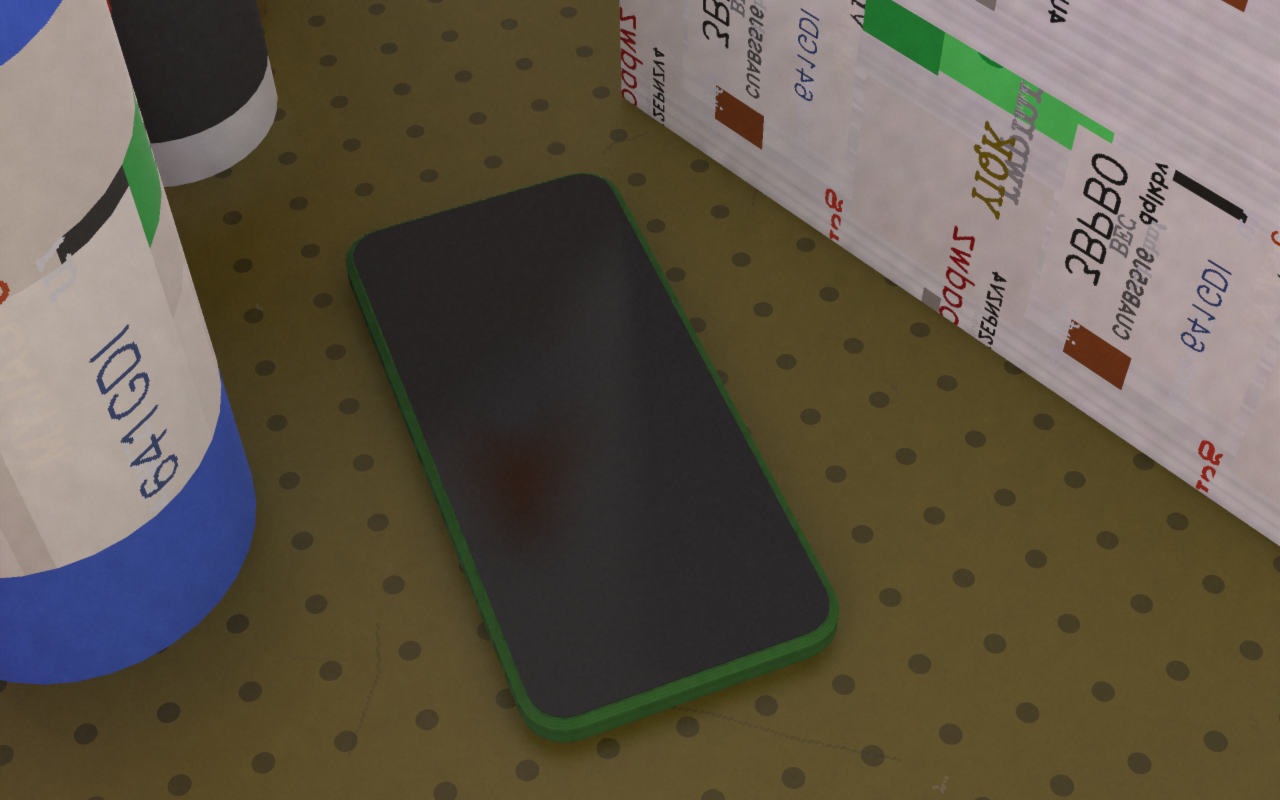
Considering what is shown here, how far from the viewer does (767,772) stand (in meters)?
0.35

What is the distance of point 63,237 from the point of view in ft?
0.94

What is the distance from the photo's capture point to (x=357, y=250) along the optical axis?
1.405ft

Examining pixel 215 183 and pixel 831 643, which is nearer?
pixel 831 643

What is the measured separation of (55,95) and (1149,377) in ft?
0.75

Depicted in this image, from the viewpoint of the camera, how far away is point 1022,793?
1.154ft

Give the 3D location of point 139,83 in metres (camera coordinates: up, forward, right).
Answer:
(0.074, 0.426, -0.117)

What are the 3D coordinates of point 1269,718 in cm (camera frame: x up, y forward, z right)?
(-6.3, 36.1, 12.4)

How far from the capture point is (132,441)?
32.7 centimetres

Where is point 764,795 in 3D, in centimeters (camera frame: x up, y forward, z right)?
(-7.6, 35.2, 2.4)

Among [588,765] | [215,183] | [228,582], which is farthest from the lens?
[215,183]

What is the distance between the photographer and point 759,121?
432 millimetres

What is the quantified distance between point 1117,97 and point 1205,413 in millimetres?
74

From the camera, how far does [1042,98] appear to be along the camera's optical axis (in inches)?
14.08

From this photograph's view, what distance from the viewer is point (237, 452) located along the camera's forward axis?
1.236 ft

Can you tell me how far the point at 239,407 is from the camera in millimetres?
411

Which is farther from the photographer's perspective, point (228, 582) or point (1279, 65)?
point (228, 582)

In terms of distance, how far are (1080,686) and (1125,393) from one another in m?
0.07

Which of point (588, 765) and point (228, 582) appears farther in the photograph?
point (228, 582)

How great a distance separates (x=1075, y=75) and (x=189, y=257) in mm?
213

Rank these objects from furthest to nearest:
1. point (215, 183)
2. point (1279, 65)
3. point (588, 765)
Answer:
point (215, 183) > point (588, 765) > point (1279, 65)

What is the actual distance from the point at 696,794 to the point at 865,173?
0.15m

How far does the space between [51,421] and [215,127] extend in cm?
15.3
